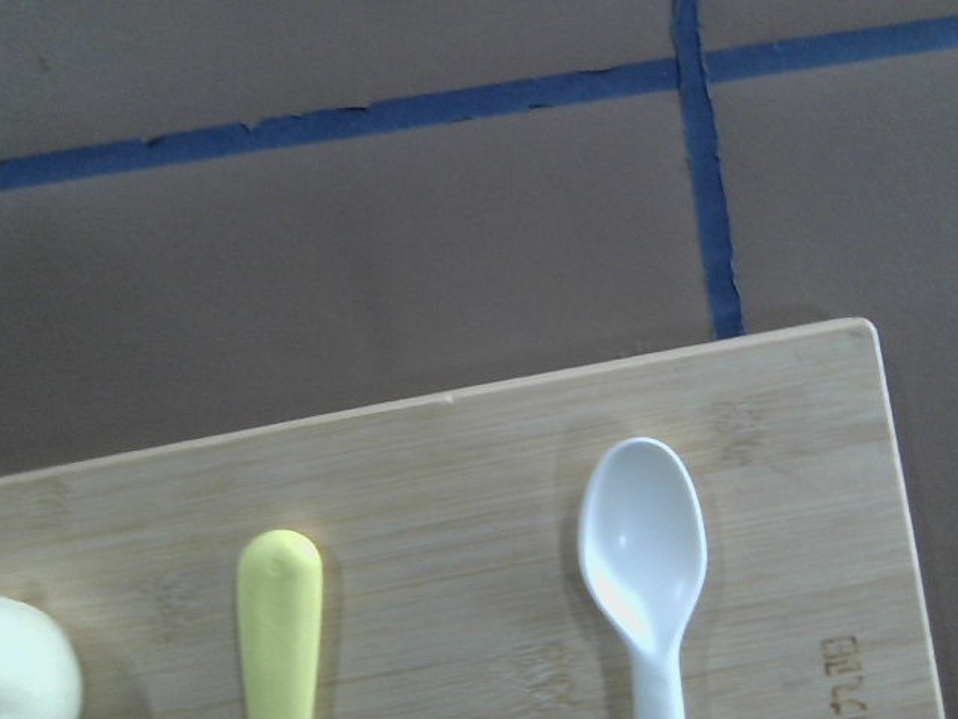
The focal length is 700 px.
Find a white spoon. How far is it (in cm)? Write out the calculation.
Position in the image: (644, 554)
Endpoints: (584, 578), (702, 578)
Size in pixels = 702 − 584 = 118 px
Physical size ≈ 3.2 cm
Distance = focal length × physical size ÷ size in pixels = 700 × 3.2 ÷ 118 = 19.0 cm
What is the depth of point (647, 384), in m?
0.197
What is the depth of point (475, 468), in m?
0.198
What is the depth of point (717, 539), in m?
0.196
